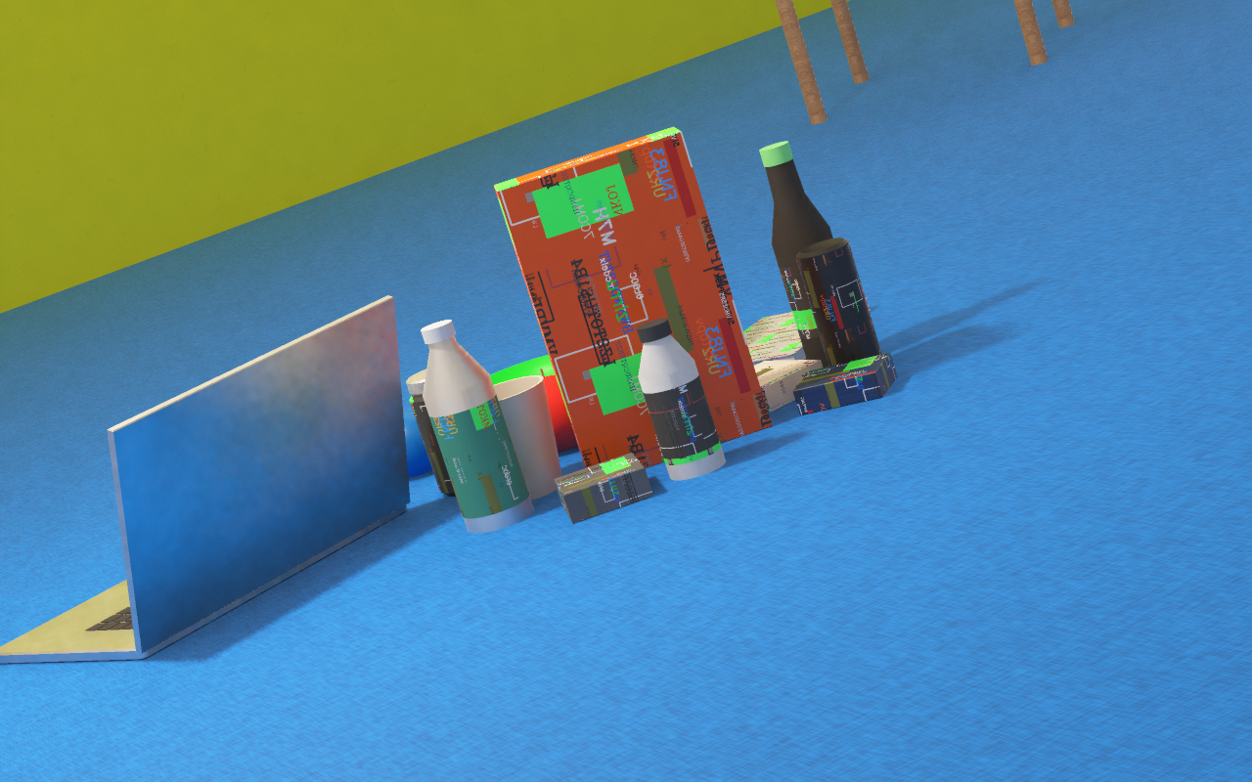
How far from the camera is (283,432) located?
8.106 ft

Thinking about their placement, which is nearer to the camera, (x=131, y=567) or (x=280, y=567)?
(x=131, y=567)

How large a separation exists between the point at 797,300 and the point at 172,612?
0.686m

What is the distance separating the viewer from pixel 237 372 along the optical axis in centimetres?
240.4

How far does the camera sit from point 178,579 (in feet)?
7.891

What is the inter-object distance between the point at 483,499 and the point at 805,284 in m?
0.387

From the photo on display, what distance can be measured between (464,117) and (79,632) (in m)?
3.530

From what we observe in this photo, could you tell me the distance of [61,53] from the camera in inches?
217.49

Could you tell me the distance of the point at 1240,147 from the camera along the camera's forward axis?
123.40 inches

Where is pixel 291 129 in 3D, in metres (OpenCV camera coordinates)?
(-0.719, -0.563, 5.762)

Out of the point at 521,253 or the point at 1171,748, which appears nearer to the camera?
the point at 1171,748

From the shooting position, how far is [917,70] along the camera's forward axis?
4.723 meters

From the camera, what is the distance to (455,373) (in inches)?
95.92

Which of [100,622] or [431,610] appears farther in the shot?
[100,622]

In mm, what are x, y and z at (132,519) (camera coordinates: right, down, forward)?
(-432, 113, 2342)

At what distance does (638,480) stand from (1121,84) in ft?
5.614

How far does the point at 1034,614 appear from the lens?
5.860 feet
